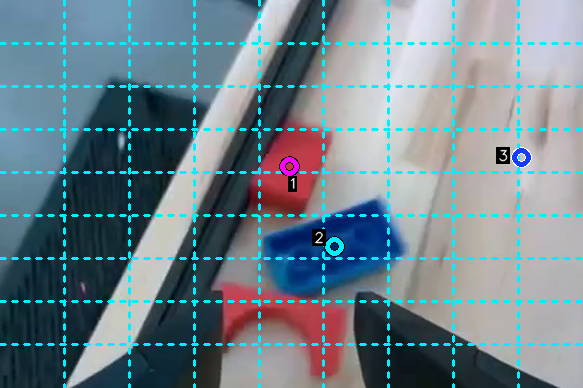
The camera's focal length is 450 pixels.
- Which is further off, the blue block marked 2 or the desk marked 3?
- The desk.
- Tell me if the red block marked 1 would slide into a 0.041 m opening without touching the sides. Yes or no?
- Yes.
